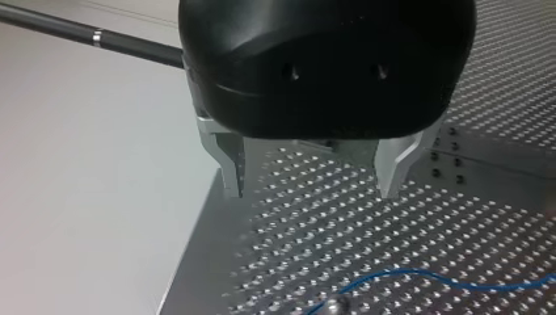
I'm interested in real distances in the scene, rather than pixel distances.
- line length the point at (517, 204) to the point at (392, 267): 0.202m
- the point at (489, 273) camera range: 0.415m
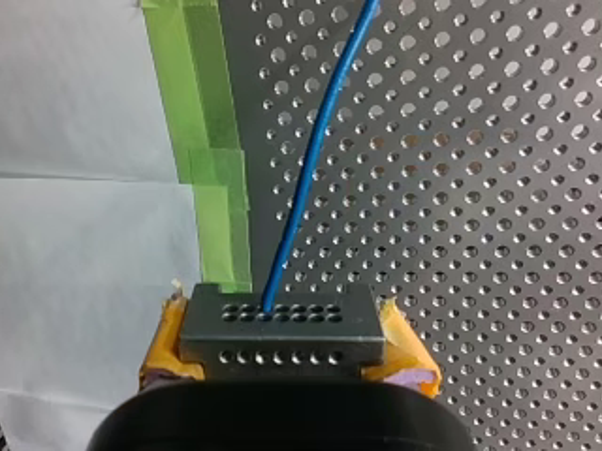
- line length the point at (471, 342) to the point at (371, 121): 0.183m
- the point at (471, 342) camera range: 0.426m
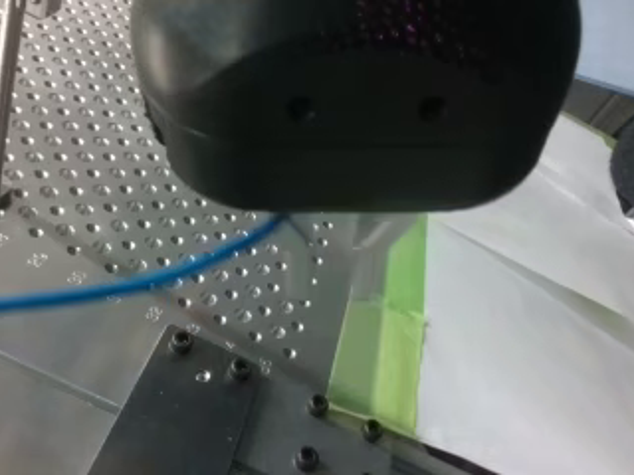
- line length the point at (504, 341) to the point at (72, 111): 0.312m
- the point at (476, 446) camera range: 0.320m
